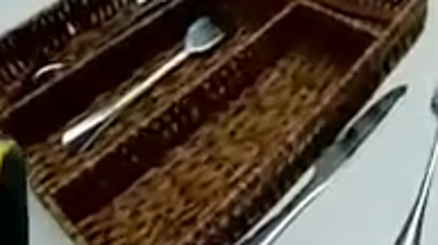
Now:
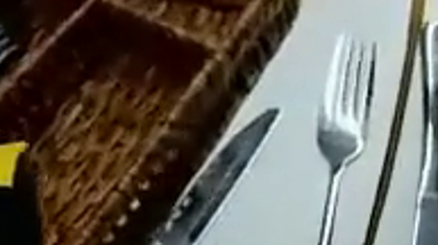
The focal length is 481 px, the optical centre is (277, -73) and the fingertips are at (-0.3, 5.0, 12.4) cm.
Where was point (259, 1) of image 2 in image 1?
[402, 15]
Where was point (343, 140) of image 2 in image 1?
out of view
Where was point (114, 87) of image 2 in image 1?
[301, 63]
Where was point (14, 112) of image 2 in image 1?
[227, 75]
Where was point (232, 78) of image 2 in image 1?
[382, 62]
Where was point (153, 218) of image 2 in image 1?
[324, 143]
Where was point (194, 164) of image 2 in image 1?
[351, 113]
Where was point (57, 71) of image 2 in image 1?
[259, 51]
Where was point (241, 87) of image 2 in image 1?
[386, 69]
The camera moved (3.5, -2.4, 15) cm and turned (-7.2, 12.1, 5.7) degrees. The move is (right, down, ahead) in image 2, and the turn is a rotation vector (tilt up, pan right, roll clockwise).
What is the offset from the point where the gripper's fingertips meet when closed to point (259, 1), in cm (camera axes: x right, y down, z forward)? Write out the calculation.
In image 1: (402, 15)
Lens distortion: small
With the camera's turn undone = (402, 15) rotated by (7.2, -12.1, -5.7) degrees = (302, -56)
Shift in y = -56 − 1 = -57 px
Pixels from centre = -56 − (-73) = 17 px
Depth = (focal length × move down − pixels from centre × move ahead) / shift = (481 × (-2.4) − 17 × 15) / (-57) = (-1154.4 − 255) / (-57) = -1409.4 / (-57) = 24.7 cm
Right of the camera = (x − centre x) × depth / focal length = (259 − 277) × 24.7 / 481 = -0.9 cm
Down from the camera = (y − centre y) × depth / focal length = (1 − (-73)) × 24.7 / 481 = 3.8 cm
From the fingertips = (right, down, depth) − fingertips = (-0.9, 3.8, 24.7) − (-0.3, 5.0, 12.4) = (-0.6, -1.2, 12.3) cm
Between the fingers? no
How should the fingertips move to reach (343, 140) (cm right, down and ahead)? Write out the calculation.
In image 1: out of view, so can't triangulate
Depth by eye ≈ 22.9 cm
Right of the camera ≈ 3.4 cm
Down from the camera ≈ 10.9 cm
From the fingertips = (right, down, depth) − fingertips = (3.4, 10.9, 22.9) − (-0.3, 5.0, 12.4) = (3.7, 5.9, 10.5) cm
Between the fingers? no
